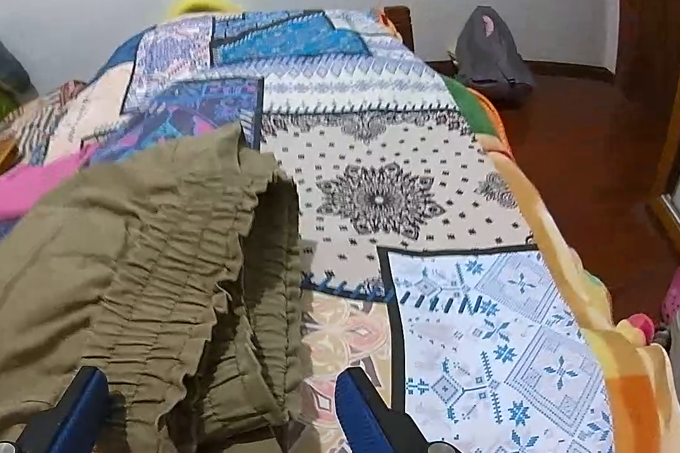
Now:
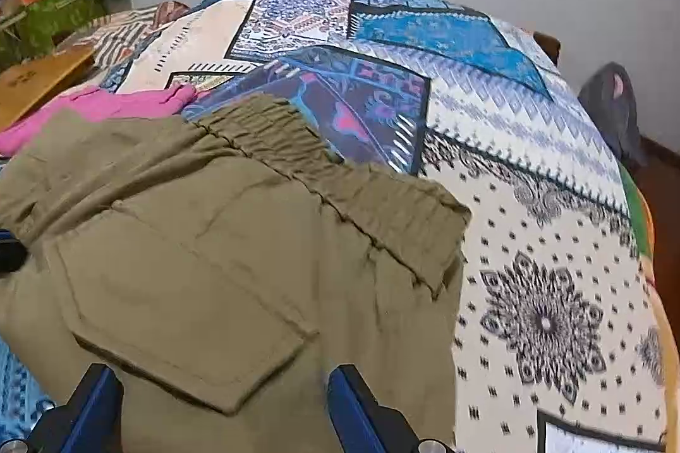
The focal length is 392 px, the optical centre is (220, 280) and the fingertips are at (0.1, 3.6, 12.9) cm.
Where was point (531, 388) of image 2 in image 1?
[369, 235]
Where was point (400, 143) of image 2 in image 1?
[244, 128]
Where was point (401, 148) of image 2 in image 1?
[245, 132]
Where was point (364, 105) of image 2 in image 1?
[214, 112]
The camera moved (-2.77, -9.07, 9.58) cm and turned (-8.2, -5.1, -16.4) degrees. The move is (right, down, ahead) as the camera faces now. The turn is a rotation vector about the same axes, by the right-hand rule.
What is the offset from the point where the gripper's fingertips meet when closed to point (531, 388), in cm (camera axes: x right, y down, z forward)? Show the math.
Same point in image 1: (369, 235)
Lens distortion: too large to triangulate
Depth by eye ≈ 15.3 cm
Right of the camera ≈ 16.5 cm
Down from the camera ≈ 5.7 cm
From the fingertips = (right, down, depth) - fingertips = (16.5, 5.7, 15.3) - (0.1, 3.6, 12.9) = (16.4, 2.1, 2.4) cm
If I closed now, would that point be between the fingertips? no
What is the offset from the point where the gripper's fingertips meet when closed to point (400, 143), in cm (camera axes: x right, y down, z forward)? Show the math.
Same point in image 1: (244, 128)
Lens distortion: too large to triangulate
Depth by eye ≈ 26.3 cm
Right of the camera ≈ 13.7 cm
Down from the camera ≈ -10.5 cm
From the fingertips = (right, down, depth) - fingertips = (13.7, -10.5, 26.3) - (0.1, 3.6, 12.9) = (13.6, -14.1, 13.4) cm
If I closed now, would that point be between the fingertips? no
